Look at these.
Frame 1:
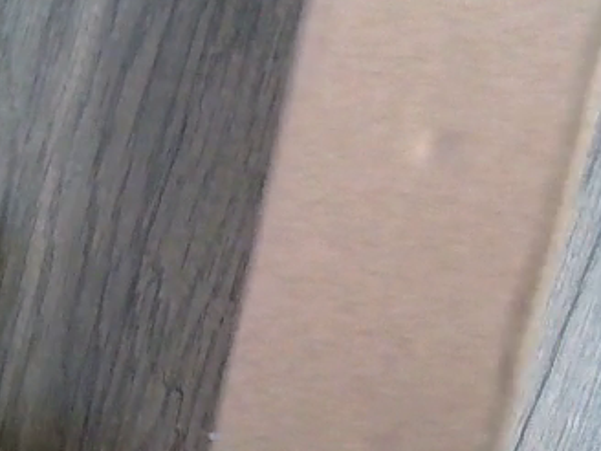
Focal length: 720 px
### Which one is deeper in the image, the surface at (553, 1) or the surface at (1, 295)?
the surface at (1, 295)

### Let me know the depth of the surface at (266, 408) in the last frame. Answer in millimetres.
87 mm

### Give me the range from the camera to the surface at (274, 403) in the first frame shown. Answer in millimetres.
87 mm

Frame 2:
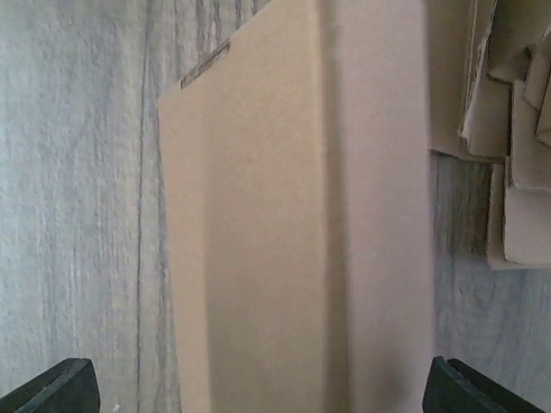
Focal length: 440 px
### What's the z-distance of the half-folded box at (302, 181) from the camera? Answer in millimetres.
94 mm

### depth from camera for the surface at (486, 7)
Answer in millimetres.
203 mm

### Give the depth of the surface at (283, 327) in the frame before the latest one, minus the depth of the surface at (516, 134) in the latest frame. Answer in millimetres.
-145 mm

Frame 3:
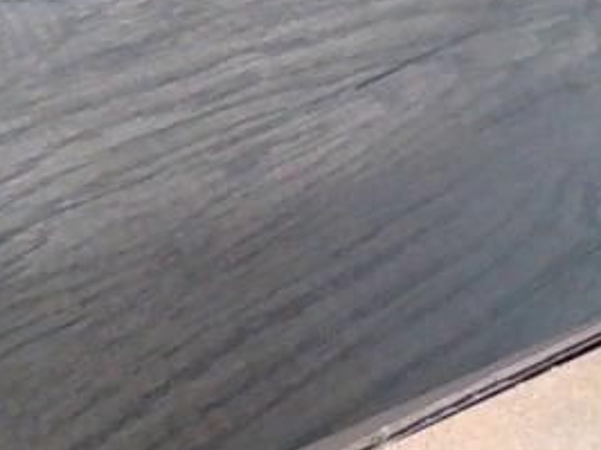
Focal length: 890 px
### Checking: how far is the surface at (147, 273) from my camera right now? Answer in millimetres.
281 mm

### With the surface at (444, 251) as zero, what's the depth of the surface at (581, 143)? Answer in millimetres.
55 mm

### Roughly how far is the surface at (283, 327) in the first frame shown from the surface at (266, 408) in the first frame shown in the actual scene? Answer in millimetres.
10 mm

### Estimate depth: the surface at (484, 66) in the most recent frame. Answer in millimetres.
385 mm

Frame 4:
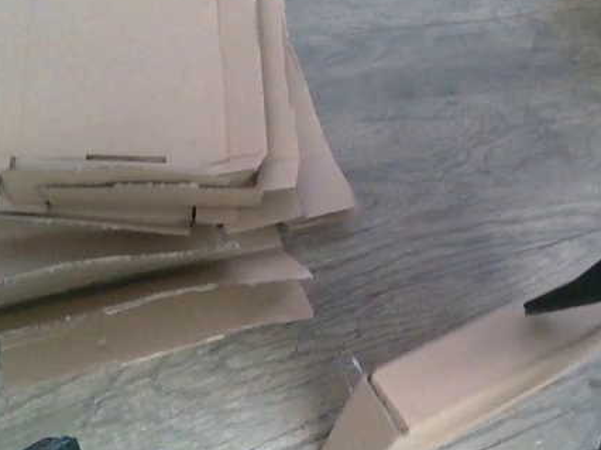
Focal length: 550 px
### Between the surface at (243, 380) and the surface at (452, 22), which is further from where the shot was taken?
the surface at (452, 22)

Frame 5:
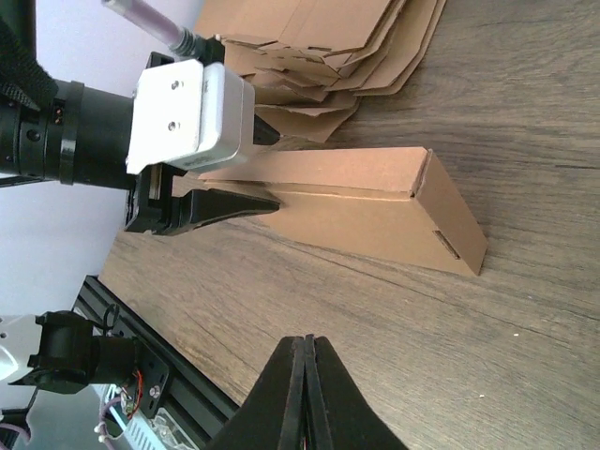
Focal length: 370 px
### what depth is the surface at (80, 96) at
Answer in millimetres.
194 mm

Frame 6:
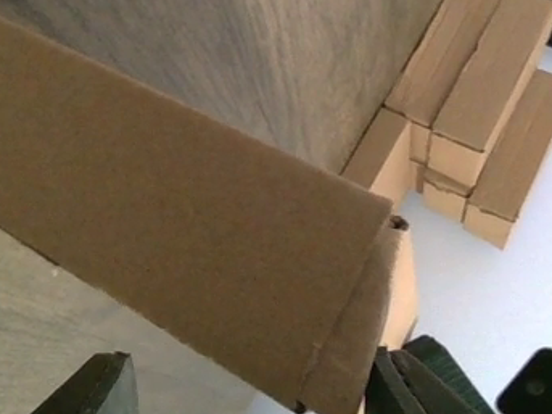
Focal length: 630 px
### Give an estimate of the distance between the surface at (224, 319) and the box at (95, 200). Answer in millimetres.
28 mm

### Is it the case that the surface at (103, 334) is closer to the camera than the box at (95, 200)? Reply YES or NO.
NO

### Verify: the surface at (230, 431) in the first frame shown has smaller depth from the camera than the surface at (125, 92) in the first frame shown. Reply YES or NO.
YES

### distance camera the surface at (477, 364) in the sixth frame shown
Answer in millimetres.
744 mm

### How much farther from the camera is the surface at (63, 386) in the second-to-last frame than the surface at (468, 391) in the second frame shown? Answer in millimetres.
357 mm

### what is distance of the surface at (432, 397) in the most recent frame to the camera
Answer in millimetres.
76 mm

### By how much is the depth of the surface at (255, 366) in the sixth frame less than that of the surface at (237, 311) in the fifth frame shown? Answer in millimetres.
349 mm

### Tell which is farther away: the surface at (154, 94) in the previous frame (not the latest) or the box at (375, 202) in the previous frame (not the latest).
the box at (375, 202) in the previous frame (not the latest)

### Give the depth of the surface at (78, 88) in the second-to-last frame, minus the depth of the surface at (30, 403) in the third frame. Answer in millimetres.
-49 mm

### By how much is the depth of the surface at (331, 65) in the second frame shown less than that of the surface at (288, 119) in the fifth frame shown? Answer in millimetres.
356 mm

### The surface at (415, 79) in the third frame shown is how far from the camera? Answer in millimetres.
367 mm

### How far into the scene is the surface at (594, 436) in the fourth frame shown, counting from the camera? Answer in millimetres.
381 mm

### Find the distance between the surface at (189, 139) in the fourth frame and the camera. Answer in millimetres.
387 mm

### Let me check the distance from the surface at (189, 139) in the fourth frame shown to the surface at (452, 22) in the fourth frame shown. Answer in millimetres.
294 mm

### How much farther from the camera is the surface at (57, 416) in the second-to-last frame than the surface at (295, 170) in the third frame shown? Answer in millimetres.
316 mm

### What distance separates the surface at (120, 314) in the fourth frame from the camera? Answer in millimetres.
318 mm

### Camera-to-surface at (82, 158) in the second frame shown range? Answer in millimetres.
202 mm

